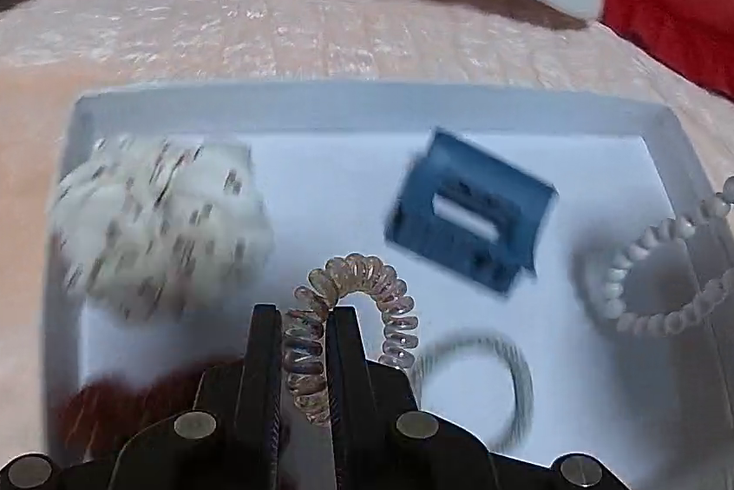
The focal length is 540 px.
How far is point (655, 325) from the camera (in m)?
0.21
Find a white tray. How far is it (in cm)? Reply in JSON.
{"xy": [665, 411], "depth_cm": 20.8}
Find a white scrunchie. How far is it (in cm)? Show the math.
Position in the image: (159, 227)
Endpoints: (59, 249), (260, 195)
Apparent size = √((260 − 59)² + (249 − 195)²) = 208 px
Actual size ≈ 7.6 cm
Depth = focal length × actual size / apparent size = 540 × 7.6 / 208 = 19.7 cm
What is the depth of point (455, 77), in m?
0.29
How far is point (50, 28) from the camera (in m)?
0.26
